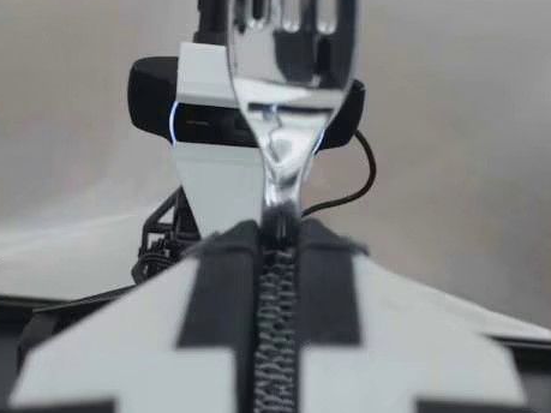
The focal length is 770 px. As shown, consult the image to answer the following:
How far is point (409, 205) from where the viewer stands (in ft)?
2.864

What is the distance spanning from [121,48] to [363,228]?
0.343 m

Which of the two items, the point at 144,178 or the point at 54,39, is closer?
the point at 54,39

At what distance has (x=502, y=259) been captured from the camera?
2.781ft

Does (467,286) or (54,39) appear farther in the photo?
(467,286)

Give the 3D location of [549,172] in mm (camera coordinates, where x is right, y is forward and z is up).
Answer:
(282, 793, 35)

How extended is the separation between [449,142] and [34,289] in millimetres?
460

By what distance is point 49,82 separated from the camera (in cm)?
76.5

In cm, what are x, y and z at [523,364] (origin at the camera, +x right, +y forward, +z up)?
(25.8, 78.8, -16.4)

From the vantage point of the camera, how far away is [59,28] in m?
0.740

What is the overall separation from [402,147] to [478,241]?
13.5cm

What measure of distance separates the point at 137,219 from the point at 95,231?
0.051 m

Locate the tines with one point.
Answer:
(285, 19)

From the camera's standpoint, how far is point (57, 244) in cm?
85.0

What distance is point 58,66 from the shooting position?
0.760 meters

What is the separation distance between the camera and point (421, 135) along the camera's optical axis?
0.836 m

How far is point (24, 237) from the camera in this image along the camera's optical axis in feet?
2.755
